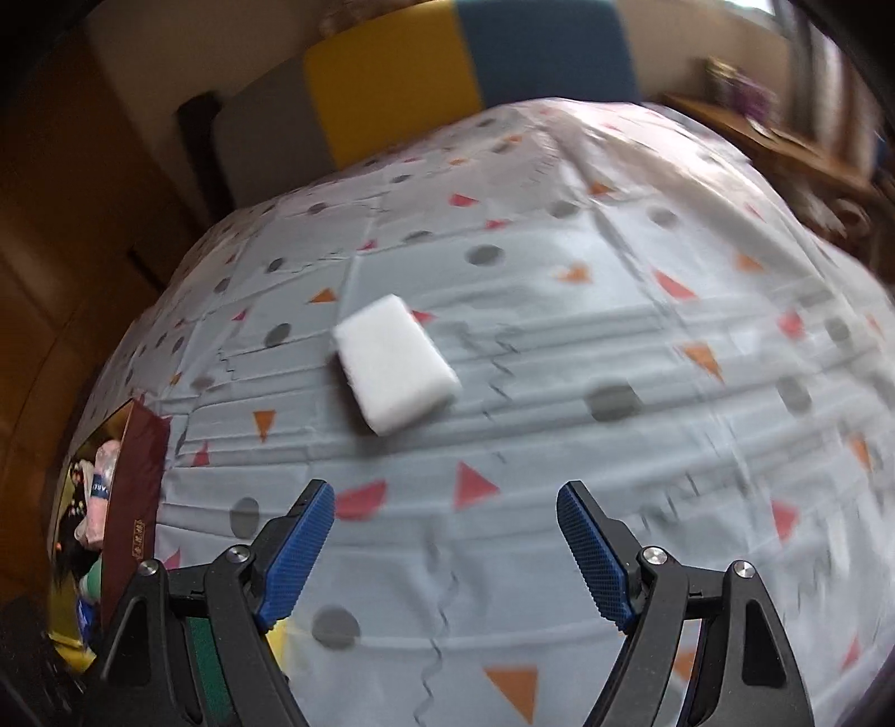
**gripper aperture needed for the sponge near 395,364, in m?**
The sponge near 395,364: about 0.059 meters.

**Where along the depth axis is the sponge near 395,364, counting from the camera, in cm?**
Estimated at 20.8 centimeters.

